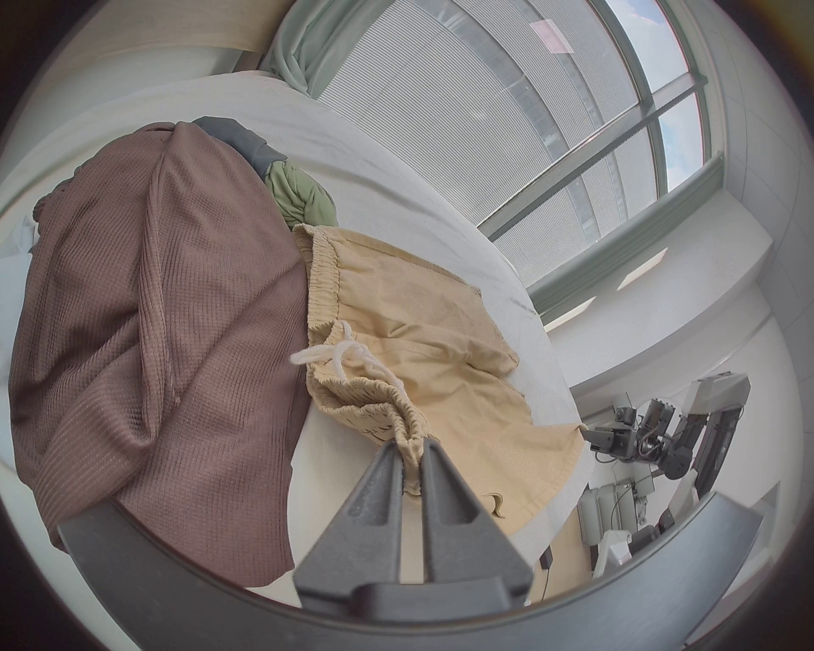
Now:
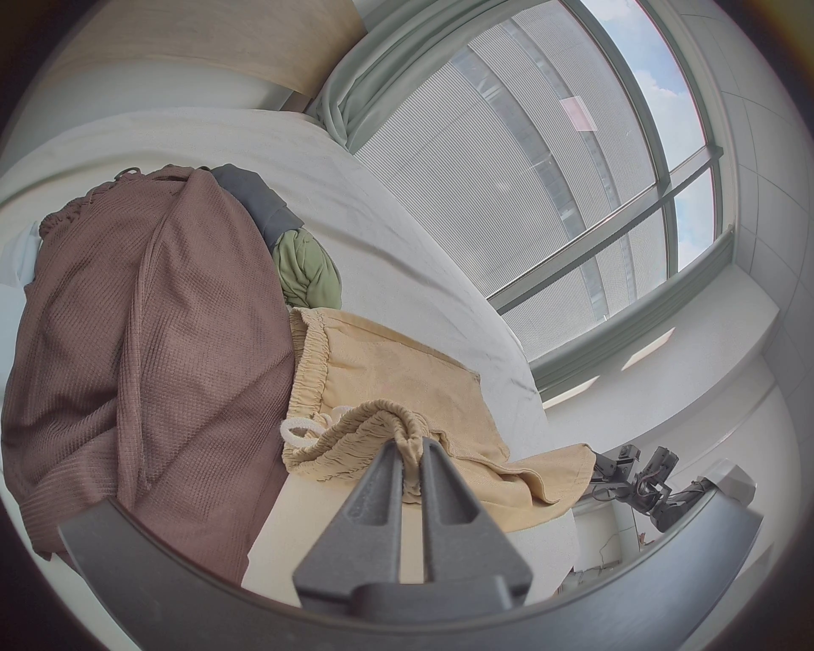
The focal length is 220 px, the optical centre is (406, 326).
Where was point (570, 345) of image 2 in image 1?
[565, 267]
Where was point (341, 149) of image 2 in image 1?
[303, 96]
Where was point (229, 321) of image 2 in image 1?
[239, 235]
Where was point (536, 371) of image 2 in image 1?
[532, 296]
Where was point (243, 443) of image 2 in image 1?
[270, 345]
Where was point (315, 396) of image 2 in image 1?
[331, 296]
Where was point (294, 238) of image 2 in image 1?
[283, 166]
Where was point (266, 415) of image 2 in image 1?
[287, 317]
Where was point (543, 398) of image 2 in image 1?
[543, 321]
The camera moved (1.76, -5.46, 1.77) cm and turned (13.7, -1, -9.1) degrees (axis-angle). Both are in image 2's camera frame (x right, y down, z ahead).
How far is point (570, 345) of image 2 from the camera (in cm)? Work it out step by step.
Match in image 1: (565, 267)
Lens distortion: too large to triangulate
Estimated depth ≈ 155.6 cm
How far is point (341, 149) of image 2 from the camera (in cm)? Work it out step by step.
Match in image 1: (303, 96)
Lens distortion: too large to triangulate
Estimated depth ≈ 76.7 cm
